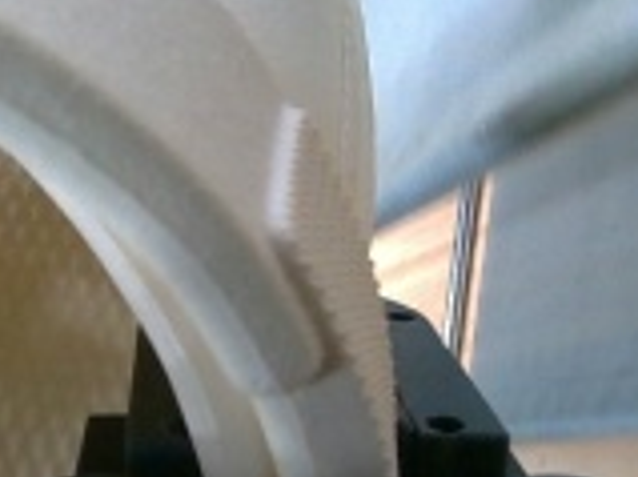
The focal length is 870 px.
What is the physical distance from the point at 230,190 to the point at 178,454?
2.9 cm

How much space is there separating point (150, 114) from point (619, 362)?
38.0cm

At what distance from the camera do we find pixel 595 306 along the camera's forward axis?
0.43 meters

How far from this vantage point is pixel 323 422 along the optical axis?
0.07 meters

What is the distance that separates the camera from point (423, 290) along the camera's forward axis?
56.8cm

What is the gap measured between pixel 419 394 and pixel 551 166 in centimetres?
41.9

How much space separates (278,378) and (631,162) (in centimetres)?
39.8

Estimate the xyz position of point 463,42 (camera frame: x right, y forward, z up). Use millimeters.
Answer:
(89, 588, 124)

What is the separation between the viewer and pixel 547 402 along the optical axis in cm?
44.1

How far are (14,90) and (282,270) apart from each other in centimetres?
2.2

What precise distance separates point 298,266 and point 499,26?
519mm

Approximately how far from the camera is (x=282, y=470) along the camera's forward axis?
0.229 feet

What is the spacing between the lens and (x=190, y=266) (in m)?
0.06

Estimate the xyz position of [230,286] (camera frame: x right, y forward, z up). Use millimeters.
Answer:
(-6, 62, -3)

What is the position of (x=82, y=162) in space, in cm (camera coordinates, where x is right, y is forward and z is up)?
(-1.6, 5.7, 0.5)

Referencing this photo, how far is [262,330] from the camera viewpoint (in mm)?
63

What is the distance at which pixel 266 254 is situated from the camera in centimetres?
6.2

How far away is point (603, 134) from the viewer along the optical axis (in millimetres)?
456
